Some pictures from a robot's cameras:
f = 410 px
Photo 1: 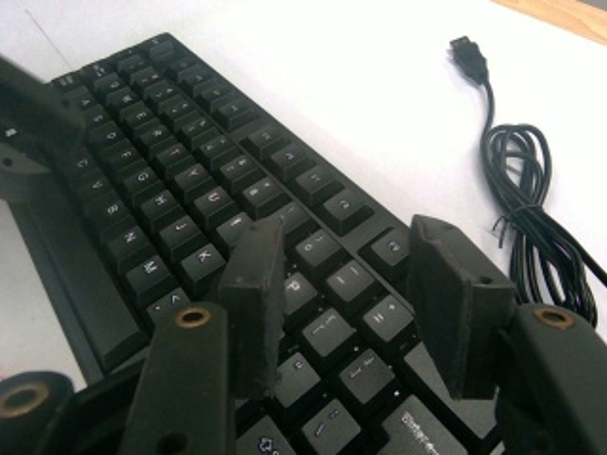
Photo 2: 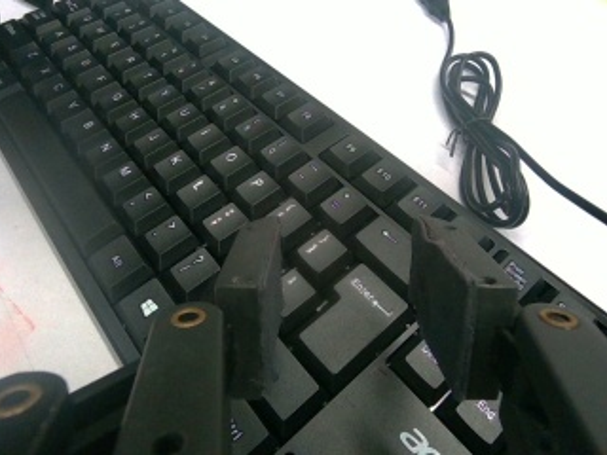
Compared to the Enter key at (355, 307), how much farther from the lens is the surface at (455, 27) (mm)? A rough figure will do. 132 millimetres.
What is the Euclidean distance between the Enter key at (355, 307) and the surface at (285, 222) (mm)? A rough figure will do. 41 millimetres.
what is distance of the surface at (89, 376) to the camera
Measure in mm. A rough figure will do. 143 millimetres.
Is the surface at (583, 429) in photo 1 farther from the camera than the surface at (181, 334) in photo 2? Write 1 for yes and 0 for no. 0
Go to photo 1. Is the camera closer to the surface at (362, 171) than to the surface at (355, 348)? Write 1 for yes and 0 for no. 0
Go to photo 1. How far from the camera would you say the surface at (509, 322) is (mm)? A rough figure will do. 71 millimetres.
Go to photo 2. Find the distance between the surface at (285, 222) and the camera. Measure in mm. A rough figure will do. 151 millimetres.
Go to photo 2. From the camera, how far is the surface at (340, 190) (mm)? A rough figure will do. 161 millimetres.
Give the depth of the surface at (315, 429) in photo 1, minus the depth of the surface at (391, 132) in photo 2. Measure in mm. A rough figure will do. -88 millimetres.
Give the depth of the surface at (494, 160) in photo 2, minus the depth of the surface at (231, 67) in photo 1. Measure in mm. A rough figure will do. -99 millimetres.
